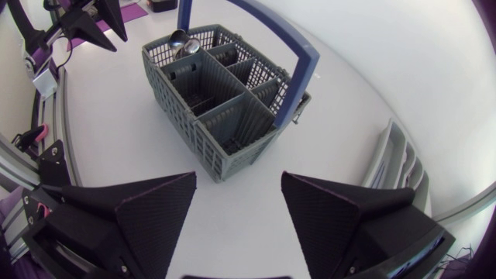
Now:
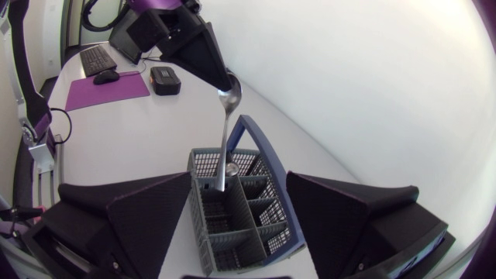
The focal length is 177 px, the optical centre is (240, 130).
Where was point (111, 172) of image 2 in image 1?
[112, 75]
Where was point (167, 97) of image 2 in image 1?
[164, 12]
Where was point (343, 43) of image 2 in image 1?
out of view
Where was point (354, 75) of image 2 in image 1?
out of view
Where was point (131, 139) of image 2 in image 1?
[131, 47]
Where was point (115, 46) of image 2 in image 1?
out of view
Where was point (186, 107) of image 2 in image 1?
hidden
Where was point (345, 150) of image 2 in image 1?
[352, 52]
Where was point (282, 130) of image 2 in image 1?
hidden
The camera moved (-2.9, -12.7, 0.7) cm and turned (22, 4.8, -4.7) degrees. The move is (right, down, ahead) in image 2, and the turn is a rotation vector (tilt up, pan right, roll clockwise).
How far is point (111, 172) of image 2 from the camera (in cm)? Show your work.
Same point in image 1: (112, 75)
Lens distortion: too large to triangulate
Depth by eye ≈ 31.9 cm
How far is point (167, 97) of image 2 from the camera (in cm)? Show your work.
Same point in image 1: (164, 12)
Lens distortion: too large to triangulate
Depth by eye ≈ 62.3 cm
